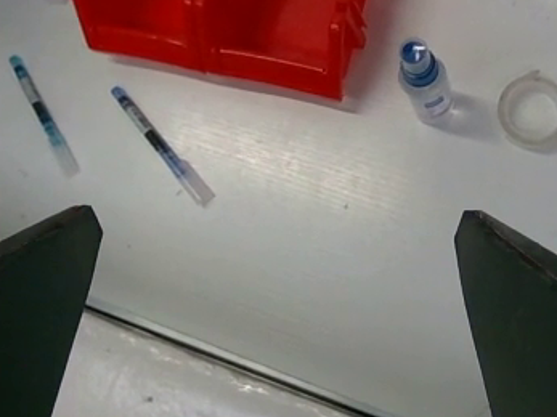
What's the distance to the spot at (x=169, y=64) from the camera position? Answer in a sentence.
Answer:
The spot at (x=169, y=64) sits about 534 mm away.
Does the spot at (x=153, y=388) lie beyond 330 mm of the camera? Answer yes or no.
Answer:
yes
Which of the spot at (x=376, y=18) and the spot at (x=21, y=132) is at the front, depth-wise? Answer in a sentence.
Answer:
The spot at (x=376, y=18) is the nearer one.
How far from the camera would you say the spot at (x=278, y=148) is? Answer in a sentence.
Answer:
It's 520 mm away.
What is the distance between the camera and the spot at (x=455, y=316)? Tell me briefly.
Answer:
465 mm from the camera.
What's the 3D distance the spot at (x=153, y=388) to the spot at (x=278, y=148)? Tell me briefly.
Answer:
About 221 mm apart.
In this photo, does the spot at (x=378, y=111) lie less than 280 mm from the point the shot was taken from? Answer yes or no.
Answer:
no
